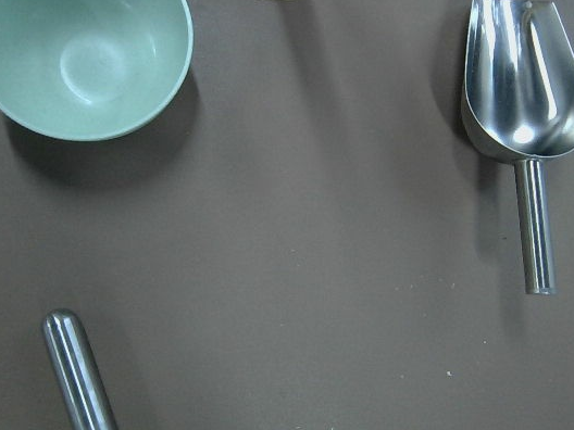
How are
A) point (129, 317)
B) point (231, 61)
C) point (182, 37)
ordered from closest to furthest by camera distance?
point (182, 37) → point (129, 317) → point (231, 61)

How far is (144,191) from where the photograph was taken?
14.04 inches

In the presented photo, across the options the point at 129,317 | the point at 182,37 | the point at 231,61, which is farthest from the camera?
the point at 231,61

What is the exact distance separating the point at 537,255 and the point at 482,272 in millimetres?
55

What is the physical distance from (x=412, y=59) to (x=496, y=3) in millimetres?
81

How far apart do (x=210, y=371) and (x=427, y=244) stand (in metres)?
0.186

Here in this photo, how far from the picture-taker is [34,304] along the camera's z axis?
34.0 cm

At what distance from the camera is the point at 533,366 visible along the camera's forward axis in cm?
39.4

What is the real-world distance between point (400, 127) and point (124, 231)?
0.221m

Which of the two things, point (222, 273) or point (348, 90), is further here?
point (348, 90)

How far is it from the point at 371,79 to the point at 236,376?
0.800ft

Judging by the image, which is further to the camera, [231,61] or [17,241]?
[231,61]

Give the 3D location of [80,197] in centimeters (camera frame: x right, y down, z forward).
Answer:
(-14.5, -1.3, 35.0)

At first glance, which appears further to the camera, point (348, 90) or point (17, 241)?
point (348, 90)

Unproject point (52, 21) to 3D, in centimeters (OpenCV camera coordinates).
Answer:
(-16.1, -13.3, 33.8)

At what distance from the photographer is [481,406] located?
1.264 feet

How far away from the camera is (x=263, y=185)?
37.1 cm

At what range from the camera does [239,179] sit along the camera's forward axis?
0.368 metres

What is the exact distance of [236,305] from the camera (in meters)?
0.361

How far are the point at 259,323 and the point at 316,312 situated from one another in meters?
0.043

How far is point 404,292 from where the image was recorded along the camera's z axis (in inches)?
15.03

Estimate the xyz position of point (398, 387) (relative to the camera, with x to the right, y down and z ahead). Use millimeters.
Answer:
(82, 127, 376)

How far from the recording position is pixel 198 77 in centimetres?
36.9
